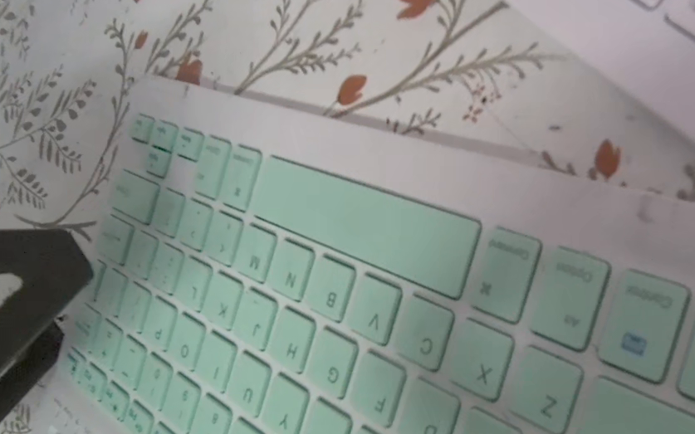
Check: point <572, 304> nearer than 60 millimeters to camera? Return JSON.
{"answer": false}
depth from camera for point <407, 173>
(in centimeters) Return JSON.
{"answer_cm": 15.5}
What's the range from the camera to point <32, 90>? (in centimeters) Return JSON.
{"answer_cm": 33.5}
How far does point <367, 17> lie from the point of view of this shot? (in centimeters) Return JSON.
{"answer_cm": 17.7}
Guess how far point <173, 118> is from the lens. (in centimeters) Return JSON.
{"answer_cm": 24.0}
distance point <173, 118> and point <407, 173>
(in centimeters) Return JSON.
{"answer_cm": 11.8}
